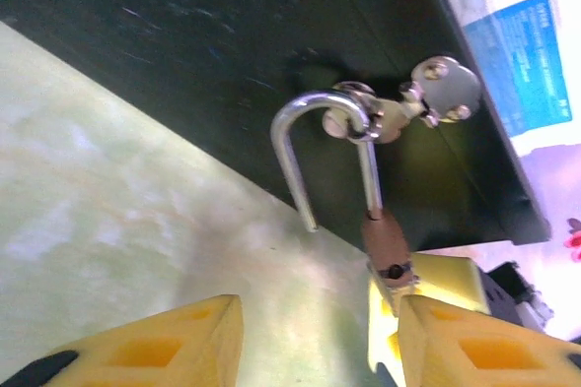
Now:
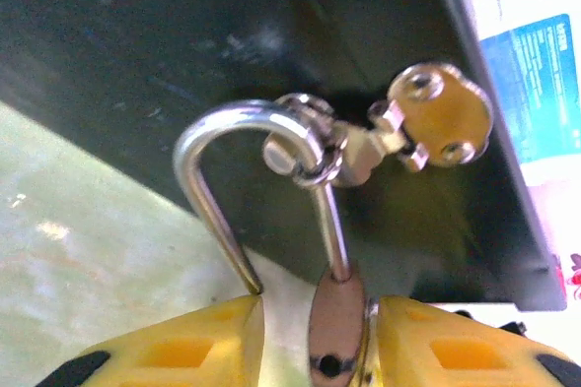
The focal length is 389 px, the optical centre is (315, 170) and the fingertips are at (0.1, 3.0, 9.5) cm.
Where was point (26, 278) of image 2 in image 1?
[154, 225]
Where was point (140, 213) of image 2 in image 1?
[218, 182]
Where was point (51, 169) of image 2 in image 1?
[162, 150]
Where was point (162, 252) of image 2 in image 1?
[234, 212]
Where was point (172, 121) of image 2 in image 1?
[259, 109]
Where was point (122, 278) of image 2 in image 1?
[211, 229]
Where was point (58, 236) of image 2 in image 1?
[170, 198]
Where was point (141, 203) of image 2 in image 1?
[218, 174]
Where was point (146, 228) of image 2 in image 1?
[223, 194]
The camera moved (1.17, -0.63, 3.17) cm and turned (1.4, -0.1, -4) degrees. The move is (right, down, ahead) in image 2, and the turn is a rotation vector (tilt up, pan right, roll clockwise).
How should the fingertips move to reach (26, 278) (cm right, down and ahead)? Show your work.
Match in image 1: (154, 225)
Lens distortion: small
Without the rotation = (154, 225) rotated by (-1.4, 0.1, 4) degrees = (150, 223)
Disparity in x = 150 - 26 = 124 px
Pixels from centre = 150 - 315 = -165 px
Depth = (focal length × move right - pixels from centre × move ahead) / disparity = (389 × 1.17 - (-165) × 3.17) / 124 = (455.13 - (-523.05)) / 124 = 978.18 / 124 = 7.9 cm
Right of the camera = (x - centre x) × depth / focal length = (26 - 315) × 7.9 / 389 = -5.9 cm
Down from the camera = (y - centre y) × depth / focal length = (278 - 170) × 7.9 / 389 = 2.2 cm
From the fingertips = (right, down, depth) - fingertips = (-5.9, 2.2, 7.9) - (0.1, 3.0, 9.5) = (-6.0, -0.8, -1.6) cm
Between the fingers? no
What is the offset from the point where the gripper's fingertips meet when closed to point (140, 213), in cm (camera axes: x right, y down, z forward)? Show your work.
Match in image 1: (218, 182)
Lens distortion: small
Without the rotation = (218, 182) rotated by (-1.4, 0.1, 4) degrees = (218, 185)
Disparity in x = 218 - 140 = 78 px
Pixels from centre = 218 - 315 = -97 px
Depth = (focal length × move right - pixels from centre × move ahead) / disparity = (389 × 1.17 - (-97) × 3.17) / 78 = (455.13 - (-307.49)) / 78 = 762.62 / 78 = 9.8 cm
Right of the camera = (x - centre x) × depth / focal length = (140 - 315) × 9.8 / 389 = -4.4 cm
Down from the camera = (y - centre y) × depth / focal length = (213 - 170) × 9.8 / 389 = 1.1 cm
From the fingertips = (right, down, depth) - fingertips = (-4.4, 1.1, 9.8) - (0.1, 3.0, 9.5) = (-4.5, -1.9, 0.3) cm
Between the fingers? maybe
